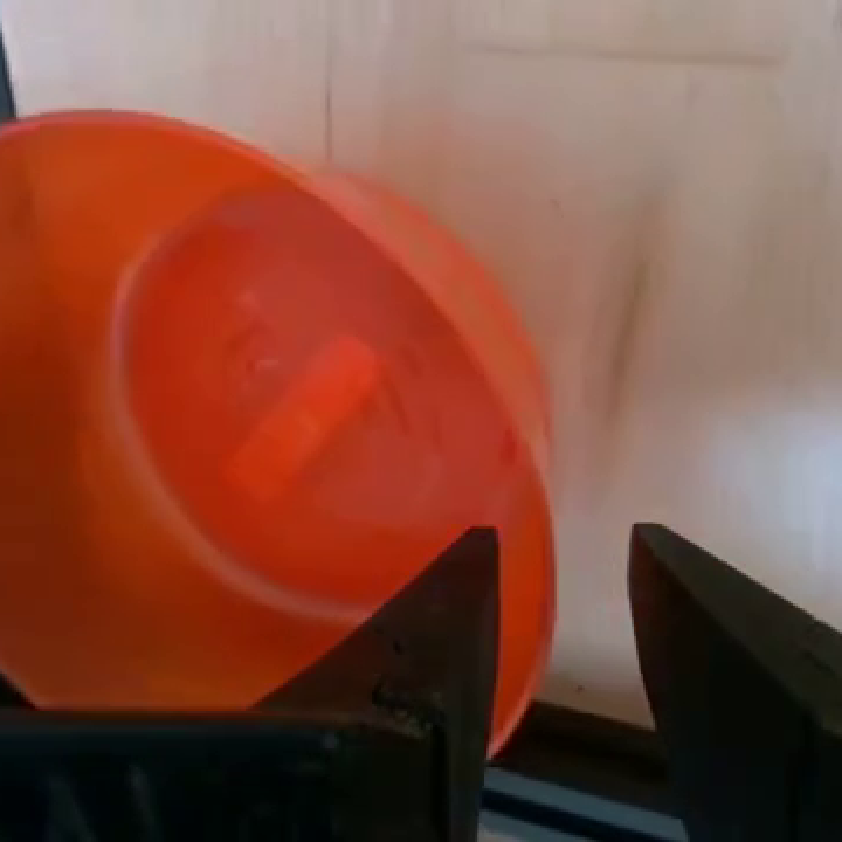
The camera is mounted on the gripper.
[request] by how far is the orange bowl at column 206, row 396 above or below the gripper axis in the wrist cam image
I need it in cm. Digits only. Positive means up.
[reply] 0.8
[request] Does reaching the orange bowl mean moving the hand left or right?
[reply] left
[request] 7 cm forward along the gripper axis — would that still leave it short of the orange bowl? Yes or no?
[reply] no
